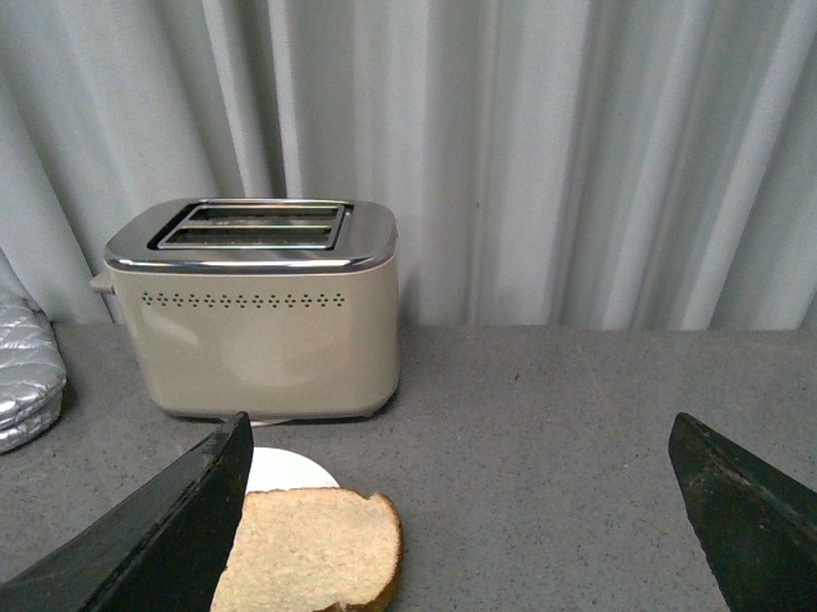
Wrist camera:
Position of the bread w.r.t. the fingertips, camera axes x forward, y left, z up, in cm.
Answer:
(26.2, 7.7, -14.7)
From the spot where the gripper fingertips meet, where is the toaster? I want three numbers in cm, along the camera axes x forward, y left, z up.
Answer:
(31.9, 13.1, 3.0)
